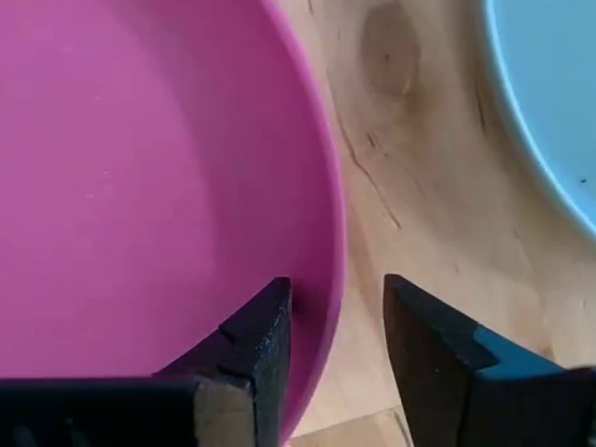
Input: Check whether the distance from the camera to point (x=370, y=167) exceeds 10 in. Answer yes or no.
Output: No
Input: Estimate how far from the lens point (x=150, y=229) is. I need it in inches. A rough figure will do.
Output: 5 in
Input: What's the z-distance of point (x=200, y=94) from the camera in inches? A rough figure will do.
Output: 4 in
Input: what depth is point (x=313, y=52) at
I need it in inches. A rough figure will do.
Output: 4 in
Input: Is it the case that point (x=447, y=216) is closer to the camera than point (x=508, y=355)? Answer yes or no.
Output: No
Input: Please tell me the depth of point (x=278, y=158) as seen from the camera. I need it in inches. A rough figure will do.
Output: 4 in
